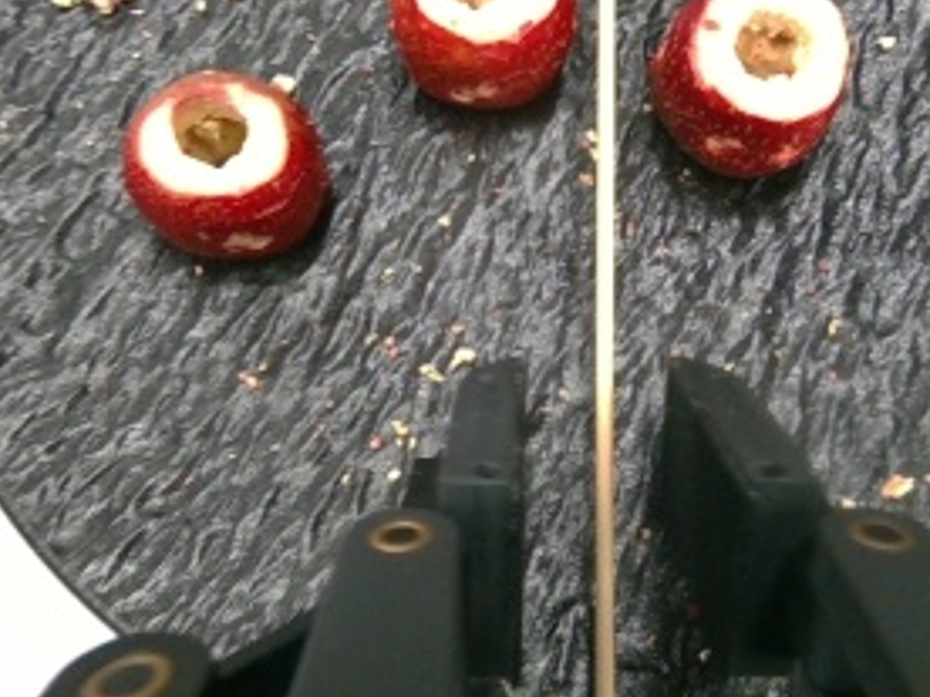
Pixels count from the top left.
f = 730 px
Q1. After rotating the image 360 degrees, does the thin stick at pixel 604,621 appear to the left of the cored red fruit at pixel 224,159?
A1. no

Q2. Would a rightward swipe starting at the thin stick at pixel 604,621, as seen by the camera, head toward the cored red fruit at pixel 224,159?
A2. no

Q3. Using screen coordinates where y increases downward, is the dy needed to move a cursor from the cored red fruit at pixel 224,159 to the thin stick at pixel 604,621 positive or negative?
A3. positive

